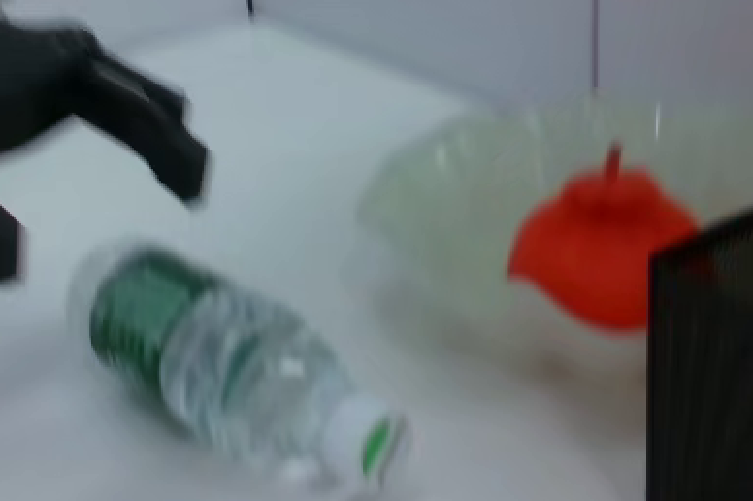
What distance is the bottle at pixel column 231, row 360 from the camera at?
From the lens, the bottle at pixel column 231, row 360 is about 45.0 centimeters away.

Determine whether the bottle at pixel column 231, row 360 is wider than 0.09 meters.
no

